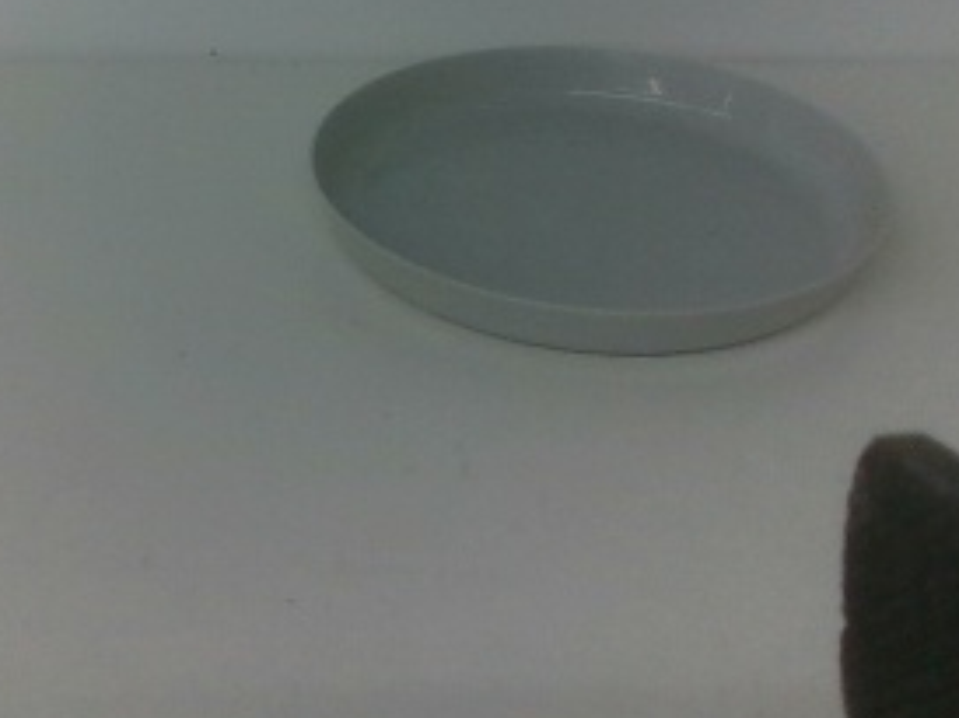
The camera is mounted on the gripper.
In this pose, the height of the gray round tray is 0.02m.
